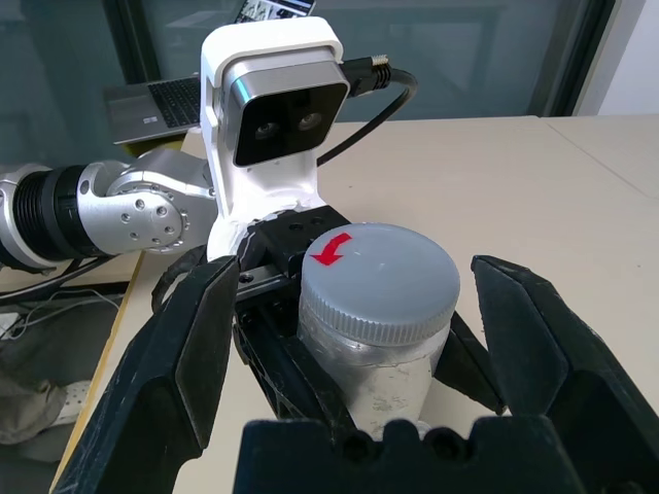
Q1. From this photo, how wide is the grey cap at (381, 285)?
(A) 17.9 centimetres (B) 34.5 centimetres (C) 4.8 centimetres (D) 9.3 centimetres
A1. C

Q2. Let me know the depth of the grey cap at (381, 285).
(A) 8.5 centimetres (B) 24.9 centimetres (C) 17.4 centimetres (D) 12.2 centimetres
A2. D

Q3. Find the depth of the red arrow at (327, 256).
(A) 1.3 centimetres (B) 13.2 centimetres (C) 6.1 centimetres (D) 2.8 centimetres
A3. B

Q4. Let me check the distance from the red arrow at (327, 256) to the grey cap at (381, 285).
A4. 2.1 centimetres.

